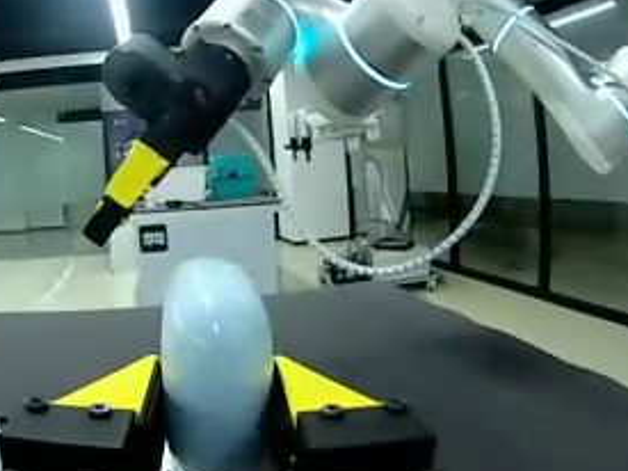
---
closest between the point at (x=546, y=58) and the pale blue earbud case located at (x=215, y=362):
pale blue earbud case located at (x=215, y=362)
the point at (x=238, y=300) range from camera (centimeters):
10.4
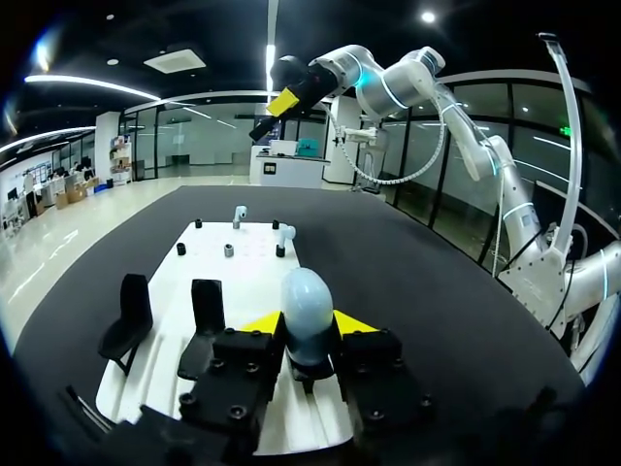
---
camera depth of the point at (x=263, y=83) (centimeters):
349.6
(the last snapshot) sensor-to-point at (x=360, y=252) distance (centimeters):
28.4
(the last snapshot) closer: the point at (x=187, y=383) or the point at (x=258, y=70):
point at (x=187, y=383)
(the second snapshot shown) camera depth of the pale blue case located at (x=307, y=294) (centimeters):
9.6
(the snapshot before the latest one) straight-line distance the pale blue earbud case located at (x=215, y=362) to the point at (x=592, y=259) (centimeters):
286.4
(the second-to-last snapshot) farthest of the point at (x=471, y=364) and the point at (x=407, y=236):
point at (x=407, y=236)
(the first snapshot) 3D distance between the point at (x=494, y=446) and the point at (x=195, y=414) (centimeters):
26.8
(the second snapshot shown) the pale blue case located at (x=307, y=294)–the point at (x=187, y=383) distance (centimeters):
9.8
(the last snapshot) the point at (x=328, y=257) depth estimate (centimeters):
26.2
